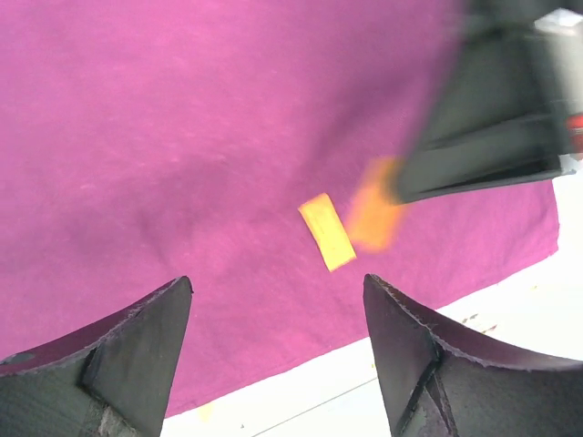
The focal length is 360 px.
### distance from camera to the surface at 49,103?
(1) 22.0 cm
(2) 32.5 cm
1

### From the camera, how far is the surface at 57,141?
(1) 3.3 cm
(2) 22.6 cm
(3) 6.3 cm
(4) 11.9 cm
2

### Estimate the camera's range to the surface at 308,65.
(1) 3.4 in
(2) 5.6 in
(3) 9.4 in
3

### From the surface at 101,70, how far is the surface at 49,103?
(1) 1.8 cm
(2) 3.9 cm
2

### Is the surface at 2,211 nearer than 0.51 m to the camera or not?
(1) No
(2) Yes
2

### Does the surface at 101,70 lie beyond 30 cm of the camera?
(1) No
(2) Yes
1

